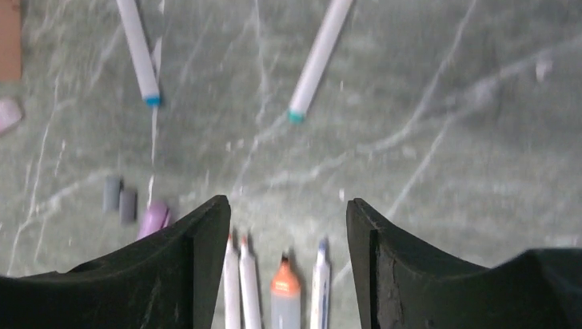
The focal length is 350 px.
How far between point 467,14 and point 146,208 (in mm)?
283

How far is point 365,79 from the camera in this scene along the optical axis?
0.734ft

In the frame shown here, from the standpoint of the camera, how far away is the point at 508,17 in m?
0.190

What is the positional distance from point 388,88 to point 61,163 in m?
0.304

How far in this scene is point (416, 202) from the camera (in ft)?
0.748

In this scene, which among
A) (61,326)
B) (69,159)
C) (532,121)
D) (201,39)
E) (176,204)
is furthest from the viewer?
(69,159)

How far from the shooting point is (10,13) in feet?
0.997

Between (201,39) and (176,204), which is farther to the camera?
(176,204)

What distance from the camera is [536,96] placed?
0.634 ft

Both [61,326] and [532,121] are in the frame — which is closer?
[61,326]

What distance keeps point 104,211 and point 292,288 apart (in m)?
0.193

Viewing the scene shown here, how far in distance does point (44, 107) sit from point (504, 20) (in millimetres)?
375

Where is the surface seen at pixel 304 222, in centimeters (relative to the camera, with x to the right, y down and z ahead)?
(1.0, 4.3, 25.8)

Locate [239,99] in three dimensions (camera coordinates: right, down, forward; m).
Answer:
(-0.038, -0.048, 0.256)

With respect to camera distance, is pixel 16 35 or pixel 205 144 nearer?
pixel 205 144

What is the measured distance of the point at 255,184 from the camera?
26.6cm

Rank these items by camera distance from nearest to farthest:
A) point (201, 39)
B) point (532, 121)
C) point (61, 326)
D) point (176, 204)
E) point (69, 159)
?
point (61, 326) < point (532, 121) < point (201, 39) < point (176, 204) < point (69, 159)

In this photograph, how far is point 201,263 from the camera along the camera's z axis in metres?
0.111

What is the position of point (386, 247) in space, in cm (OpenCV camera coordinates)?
(2.4, 2.1, 8.7)

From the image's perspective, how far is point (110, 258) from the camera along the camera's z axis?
0.288 ft

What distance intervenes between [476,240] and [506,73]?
0.346 ft

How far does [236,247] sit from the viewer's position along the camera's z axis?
0.928 feet

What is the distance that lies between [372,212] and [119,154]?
10.19 inches
